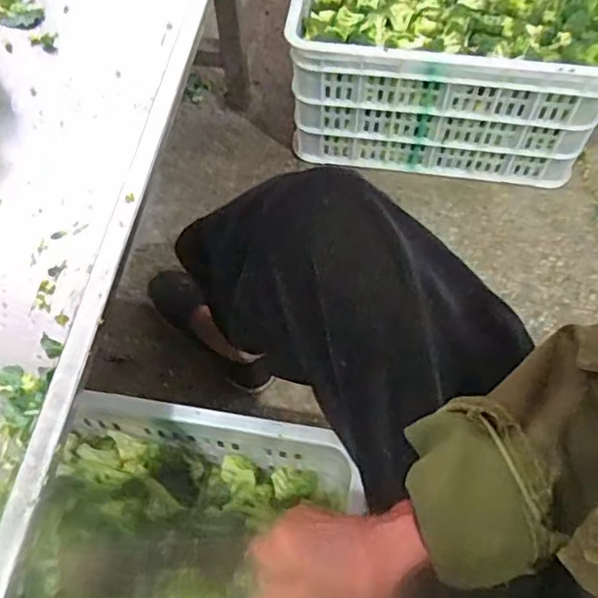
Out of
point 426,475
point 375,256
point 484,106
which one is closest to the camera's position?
point 426,475

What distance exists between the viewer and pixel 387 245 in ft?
1.627

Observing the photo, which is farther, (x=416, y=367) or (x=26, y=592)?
(x=26, y=592)

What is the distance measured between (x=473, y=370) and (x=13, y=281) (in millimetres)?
420

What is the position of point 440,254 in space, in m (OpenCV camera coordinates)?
(0.115, -0.037, 0.501)

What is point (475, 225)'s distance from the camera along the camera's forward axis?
1072 mm

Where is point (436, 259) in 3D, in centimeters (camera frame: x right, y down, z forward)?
(11.2, -3.3, 49.9)

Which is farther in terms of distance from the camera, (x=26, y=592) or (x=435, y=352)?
(x=26, y=592)

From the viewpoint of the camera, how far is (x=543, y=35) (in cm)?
95.6

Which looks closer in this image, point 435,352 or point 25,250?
point 435,352

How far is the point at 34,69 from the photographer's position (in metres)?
0.707

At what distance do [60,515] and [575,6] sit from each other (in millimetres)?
1055

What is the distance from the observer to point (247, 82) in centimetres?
122.4

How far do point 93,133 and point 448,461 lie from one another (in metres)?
0.491

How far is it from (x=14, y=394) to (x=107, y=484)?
19.0cm

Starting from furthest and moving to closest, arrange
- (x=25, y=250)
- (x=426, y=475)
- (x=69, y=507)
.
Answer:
(x=69, y=507)
(x=25, y=250)
(x=426, y=475)

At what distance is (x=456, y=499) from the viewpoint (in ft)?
1.369

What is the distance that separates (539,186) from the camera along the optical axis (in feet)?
3.598

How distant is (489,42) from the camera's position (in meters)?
0.963

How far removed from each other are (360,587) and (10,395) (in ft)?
1.054

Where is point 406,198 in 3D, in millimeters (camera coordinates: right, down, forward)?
(198, -186, 1124)

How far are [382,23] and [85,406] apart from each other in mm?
729

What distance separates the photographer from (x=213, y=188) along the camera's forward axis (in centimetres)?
114.9
